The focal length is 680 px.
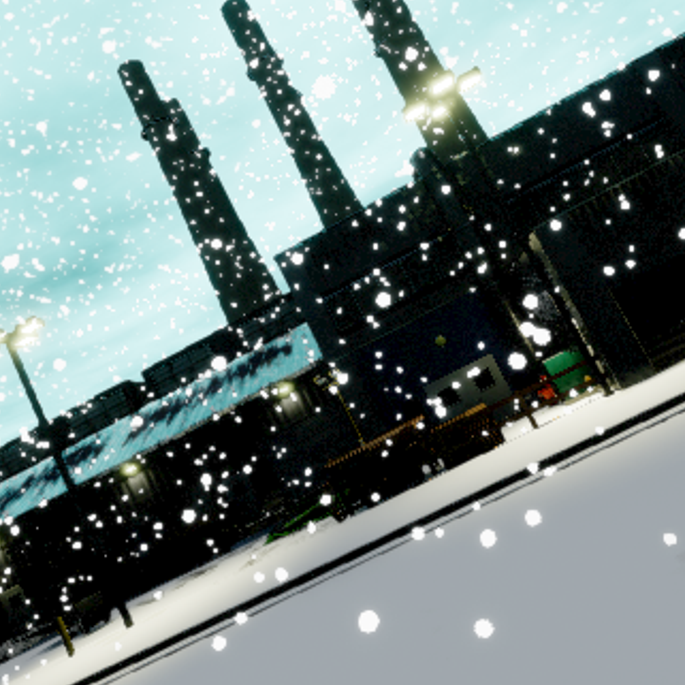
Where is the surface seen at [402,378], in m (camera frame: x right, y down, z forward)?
(2.36, 1.44, 27.59)

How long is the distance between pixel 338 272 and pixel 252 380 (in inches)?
276

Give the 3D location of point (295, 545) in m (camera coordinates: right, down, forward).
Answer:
(-1.42, 5.98, 20.34)

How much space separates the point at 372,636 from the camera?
9.58m

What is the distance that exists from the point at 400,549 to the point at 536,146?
18.9 metres

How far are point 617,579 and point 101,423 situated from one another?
123 ft

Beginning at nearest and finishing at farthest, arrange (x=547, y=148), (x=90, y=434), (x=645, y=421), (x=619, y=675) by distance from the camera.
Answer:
(x=619, y=675)
(x=645, y=421)
(x=547, y=148)
(x=90, y=434)

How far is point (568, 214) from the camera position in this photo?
19.2m

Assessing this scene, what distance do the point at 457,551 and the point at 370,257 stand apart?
17.7 meters

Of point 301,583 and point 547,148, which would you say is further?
point 547,148

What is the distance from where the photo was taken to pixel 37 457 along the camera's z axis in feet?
134

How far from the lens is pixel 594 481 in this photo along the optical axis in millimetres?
11959

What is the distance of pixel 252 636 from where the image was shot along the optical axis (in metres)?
13.0

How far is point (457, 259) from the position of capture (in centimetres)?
2761

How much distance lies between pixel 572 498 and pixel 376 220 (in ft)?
60.0

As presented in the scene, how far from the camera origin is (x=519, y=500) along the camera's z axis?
43.6 ft

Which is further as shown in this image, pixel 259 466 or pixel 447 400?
pixel 259 466

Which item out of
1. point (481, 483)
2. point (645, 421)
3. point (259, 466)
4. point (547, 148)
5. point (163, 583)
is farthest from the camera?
point (259, 466)

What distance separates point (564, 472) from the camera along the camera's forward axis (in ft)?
45.1

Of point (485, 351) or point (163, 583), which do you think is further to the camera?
point (163, 583)

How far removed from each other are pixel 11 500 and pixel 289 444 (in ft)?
46.5

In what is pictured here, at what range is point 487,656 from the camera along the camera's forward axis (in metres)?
7.18

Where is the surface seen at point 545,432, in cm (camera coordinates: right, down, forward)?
(528, 233, 1813)
